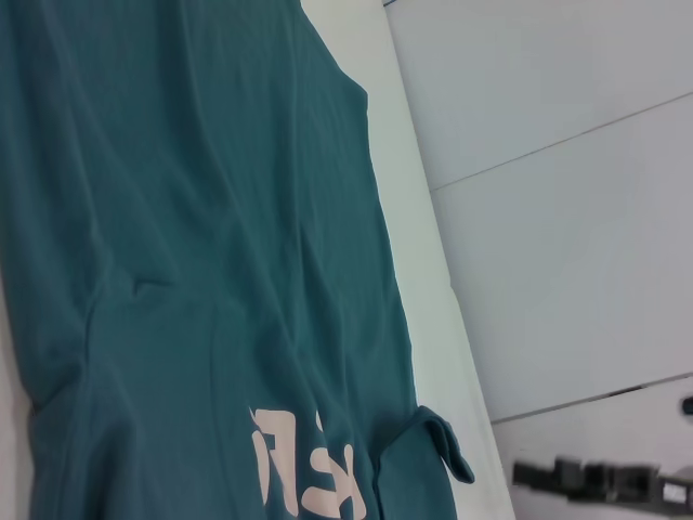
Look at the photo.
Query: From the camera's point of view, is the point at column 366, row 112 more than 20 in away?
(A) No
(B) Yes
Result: (B) Yes
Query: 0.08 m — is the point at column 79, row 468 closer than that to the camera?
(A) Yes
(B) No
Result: (B) No
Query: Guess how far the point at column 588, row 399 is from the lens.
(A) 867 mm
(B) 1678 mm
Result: (A) 867 mm
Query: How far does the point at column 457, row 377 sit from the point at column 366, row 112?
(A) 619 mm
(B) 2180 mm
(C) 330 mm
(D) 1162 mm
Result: (C) 330 mm
